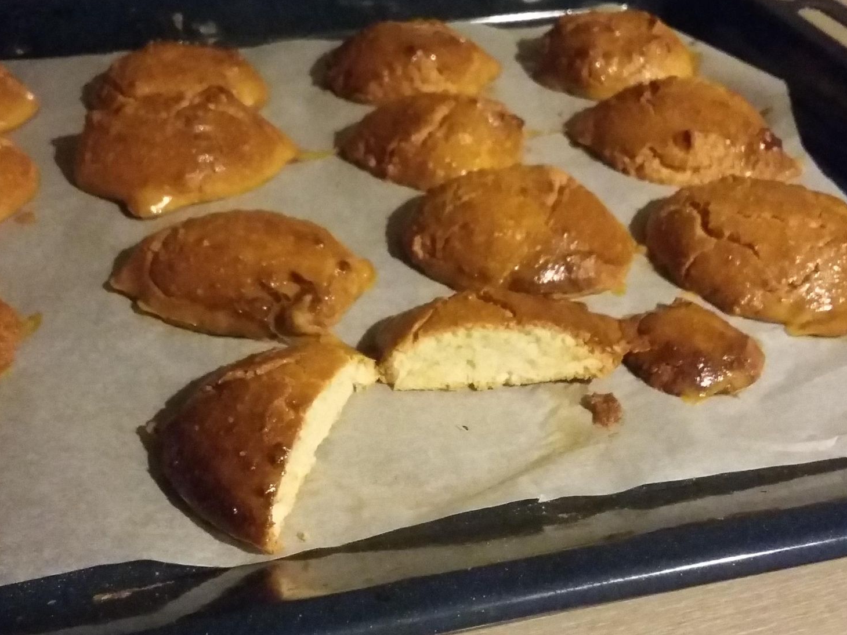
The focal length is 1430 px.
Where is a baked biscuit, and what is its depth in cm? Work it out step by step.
Location: (245, 276)
Opposite edges: (115, 271), (372, 278)
Span in the image = √((372 − 115)² + (278 − 271)²) = 257 px
Physical span ≈ 8.4 cm
Distance = focal length × physical span ÷ span in the image = 1430 × 8.4 ÷ 257 = 46.7 cm
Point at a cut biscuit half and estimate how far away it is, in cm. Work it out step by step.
Location: (497, 344)
Opposite edges: (380, 348), (625, 337)
Span in the image = √((625 − 380)² + (348 − 337)²) = 245 px
Physical span ≈ 7.7 cm
Distance = focal length × physical span ÷ span in the image = 1430 × 7.7 ÷ 245 = 44.9 cm
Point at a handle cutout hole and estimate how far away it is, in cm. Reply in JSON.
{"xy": [839, 31], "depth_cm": 62.7}
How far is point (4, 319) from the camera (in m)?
0.457
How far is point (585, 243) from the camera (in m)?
0.483
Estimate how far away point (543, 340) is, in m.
0.450
